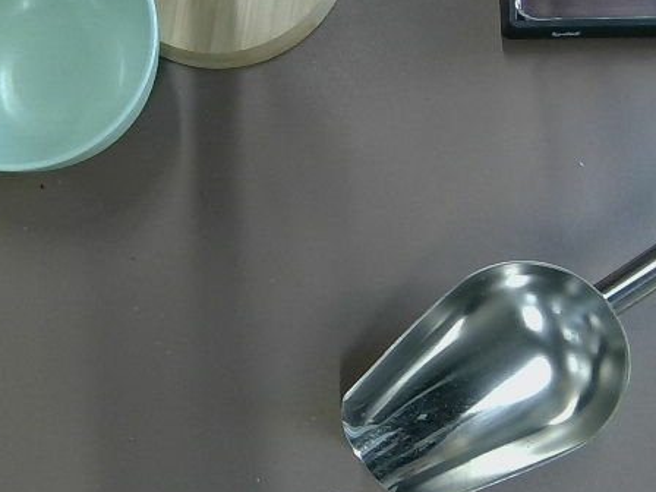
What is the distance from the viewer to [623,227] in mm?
373

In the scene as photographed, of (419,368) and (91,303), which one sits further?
(91,303)

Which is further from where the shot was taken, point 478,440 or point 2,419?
point 2,419

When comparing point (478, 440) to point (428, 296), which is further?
point (428, 296)

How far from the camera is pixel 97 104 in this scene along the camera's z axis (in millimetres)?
372

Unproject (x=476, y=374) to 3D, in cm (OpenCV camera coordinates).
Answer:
(7.4, 6.4, 33.8)

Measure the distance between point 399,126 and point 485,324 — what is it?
0.121 m

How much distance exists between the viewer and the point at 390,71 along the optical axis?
383mm

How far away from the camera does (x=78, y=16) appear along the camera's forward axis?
0.376m

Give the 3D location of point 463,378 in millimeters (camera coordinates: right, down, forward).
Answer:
(68, 66, 338)

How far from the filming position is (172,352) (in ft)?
1.207

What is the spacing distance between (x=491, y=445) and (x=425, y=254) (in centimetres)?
10.5

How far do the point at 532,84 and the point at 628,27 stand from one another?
0.061 m

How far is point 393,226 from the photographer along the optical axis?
1.228 feet

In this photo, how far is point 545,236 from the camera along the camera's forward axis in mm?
373

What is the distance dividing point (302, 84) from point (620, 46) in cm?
18.2

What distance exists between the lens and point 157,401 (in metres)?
0.365

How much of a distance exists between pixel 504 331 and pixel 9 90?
29.5 centimetres

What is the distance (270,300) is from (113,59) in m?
0.158

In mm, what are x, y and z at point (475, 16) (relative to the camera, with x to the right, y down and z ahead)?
(84, -131, 386)

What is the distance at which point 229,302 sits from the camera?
371 millimetres
